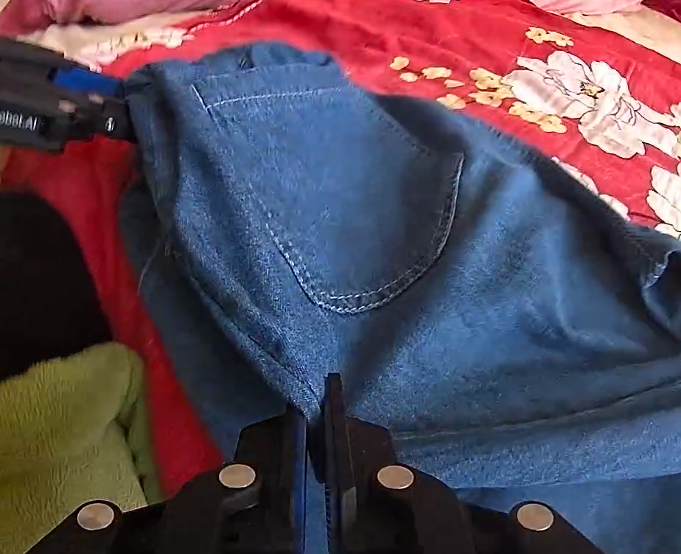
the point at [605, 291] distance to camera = 15.6 cm
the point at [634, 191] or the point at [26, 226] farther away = the point at [634, 191]
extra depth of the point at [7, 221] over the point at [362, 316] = 3.7 cm
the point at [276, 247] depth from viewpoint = 14.3 cm
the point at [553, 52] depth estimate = 35.5 cm
